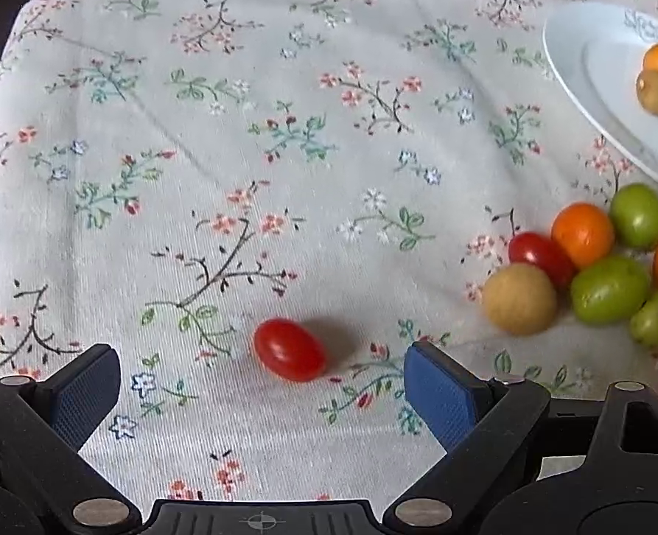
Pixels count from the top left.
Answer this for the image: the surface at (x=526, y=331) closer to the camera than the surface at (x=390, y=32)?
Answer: Yep
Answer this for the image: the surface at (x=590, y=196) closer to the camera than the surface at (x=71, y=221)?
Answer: Nope
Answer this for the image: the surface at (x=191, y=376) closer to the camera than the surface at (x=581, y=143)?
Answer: Yep
